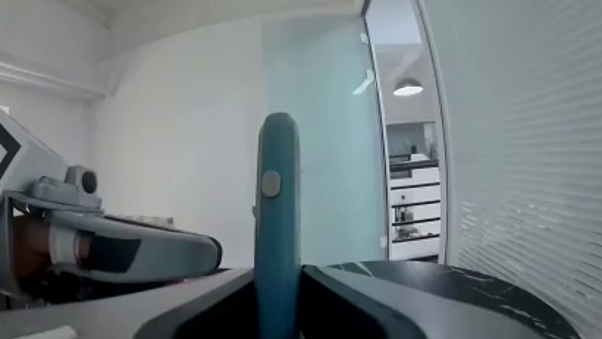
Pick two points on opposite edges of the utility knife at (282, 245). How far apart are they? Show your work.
Actual span ≈ 1.9 cm
Edge pixels: (254, 245), (300, 245)
Apparent span = 300 - 254 = 46 px
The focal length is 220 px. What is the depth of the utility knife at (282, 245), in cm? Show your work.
Depth = focal length · actual span / apparent span = 220 · 1.9 / 46 = 9.1 cm
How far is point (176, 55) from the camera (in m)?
2.059
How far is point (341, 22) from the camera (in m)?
1.861
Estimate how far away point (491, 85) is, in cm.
52.7
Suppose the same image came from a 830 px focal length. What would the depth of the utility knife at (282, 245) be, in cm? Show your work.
Depth = focal length · actual span / apparent span = 830 · 1.9 / 46 = 34.3 cm
